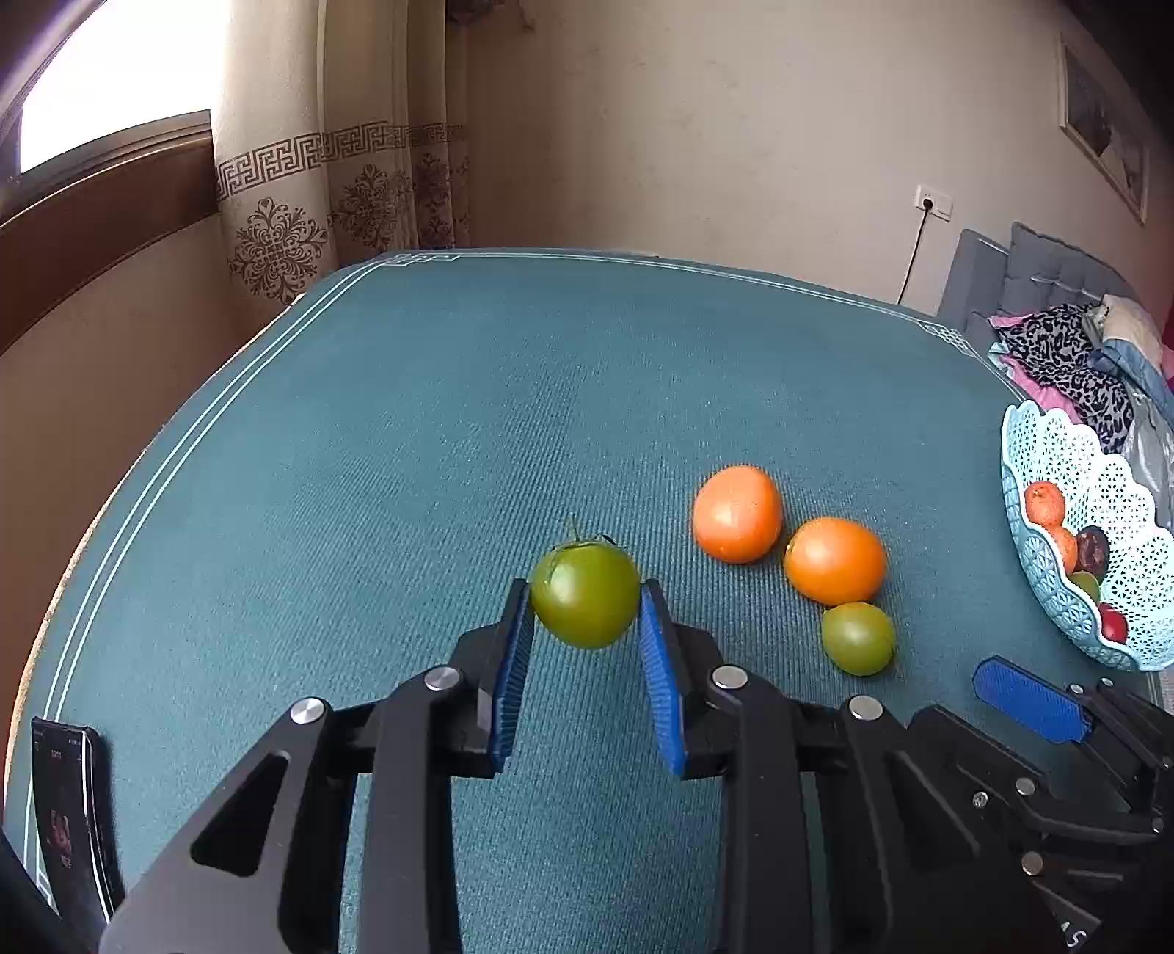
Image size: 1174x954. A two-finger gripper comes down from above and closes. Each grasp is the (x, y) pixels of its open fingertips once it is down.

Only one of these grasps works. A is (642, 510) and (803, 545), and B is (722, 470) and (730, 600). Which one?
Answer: B

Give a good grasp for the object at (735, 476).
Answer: [[657, 547], [786, 507]]

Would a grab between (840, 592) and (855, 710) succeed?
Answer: No

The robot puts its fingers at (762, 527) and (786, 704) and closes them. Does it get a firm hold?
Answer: No

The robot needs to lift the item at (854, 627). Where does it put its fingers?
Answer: [[757, 587], [886, 605]]

